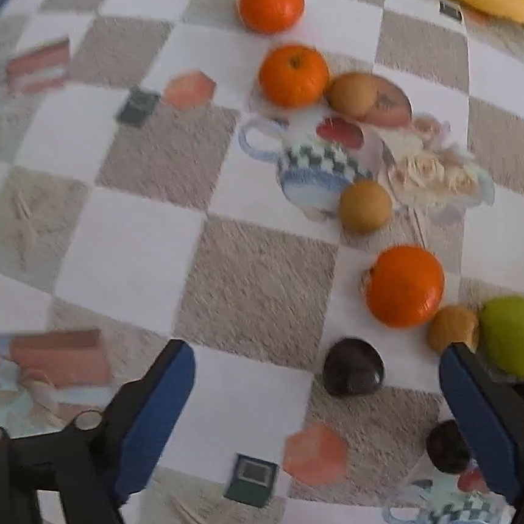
**Let me know the depth of the small brown fruit located at 366,201. Roughly is fine.**
About 17 centimeters

**Confirm or deny: the small brown fruit located at 366,201 is wider than 6 centimeters. Return a boolean.**
False

**what depth is the orange located at 271,3 at
Roughly is fine.**
About 19 centimeters

